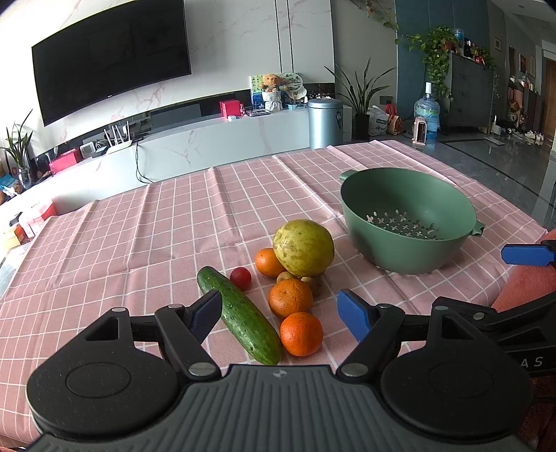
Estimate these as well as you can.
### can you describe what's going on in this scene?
a black gripper is reaching over a table covered with a pink checked cloth, where some fruit and veg are laid out next to a green colander. behind it there's a room with a white counter, a wall-mounted screen and some potted plants.

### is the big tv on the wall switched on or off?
the screen is dark, so it looks switched off.

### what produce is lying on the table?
there's a cucumber, a small red cherry tomato, a big yellow-green citrus fruit and a few round orange fruits.

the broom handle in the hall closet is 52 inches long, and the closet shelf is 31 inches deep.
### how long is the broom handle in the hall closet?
the broom handle is 52 inches long.

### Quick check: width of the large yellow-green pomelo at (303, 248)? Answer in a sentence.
I'd estimate 6.5 cm.

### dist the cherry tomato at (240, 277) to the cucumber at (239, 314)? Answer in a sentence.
I'd say 7.0 cm.

